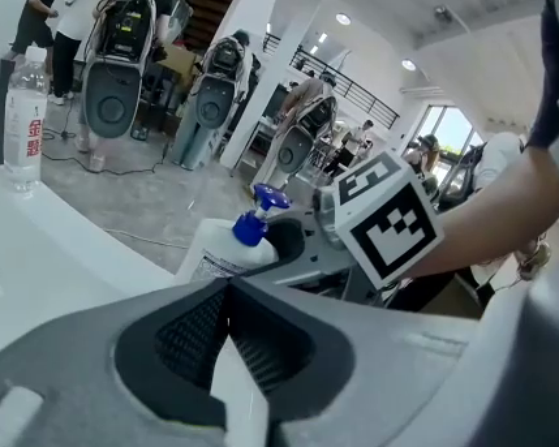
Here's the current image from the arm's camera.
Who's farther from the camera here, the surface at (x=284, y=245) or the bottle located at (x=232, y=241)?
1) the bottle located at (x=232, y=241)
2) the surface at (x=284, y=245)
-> 2
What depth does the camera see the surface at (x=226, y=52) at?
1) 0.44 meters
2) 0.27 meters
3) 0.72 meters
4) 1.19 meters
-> 4
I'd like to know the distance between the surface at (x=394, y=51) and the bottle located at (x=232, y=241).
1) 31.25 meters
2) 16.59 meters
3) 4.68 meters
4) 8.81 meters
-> 4
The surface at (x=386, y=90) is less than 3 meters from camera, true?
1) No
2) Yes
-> 1
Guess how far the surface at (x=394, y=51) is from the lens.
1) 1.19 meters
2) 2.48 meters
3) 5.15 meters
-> 3
